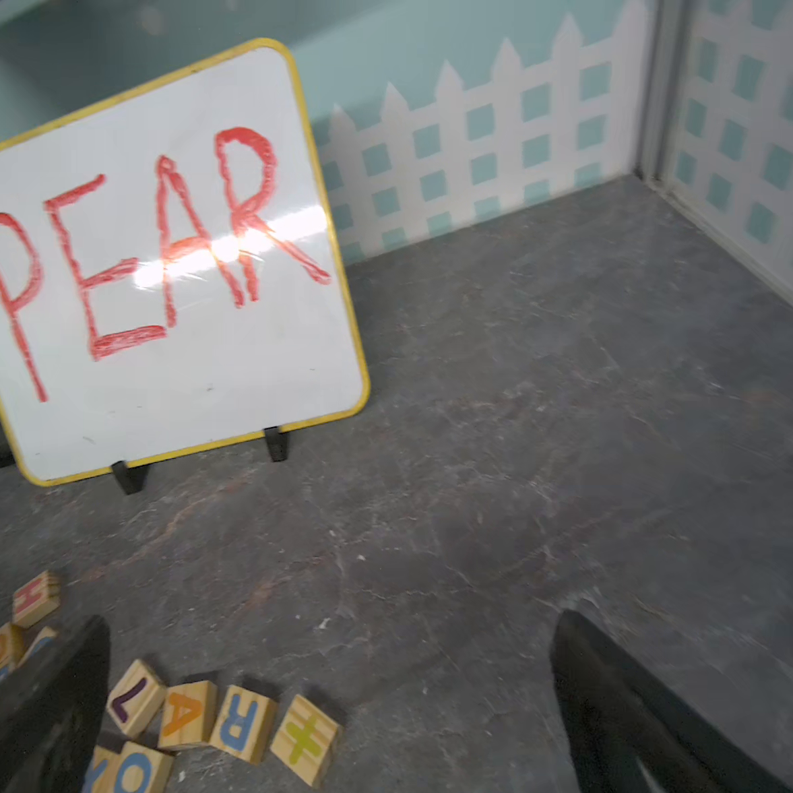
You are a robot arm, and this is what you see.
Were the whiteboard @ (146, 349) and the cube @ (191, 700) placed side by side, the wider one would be the whiteboard.
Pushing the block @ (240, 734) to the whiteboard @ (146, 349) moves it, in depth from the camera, farther
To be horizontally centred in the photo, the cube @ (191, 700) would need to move right.
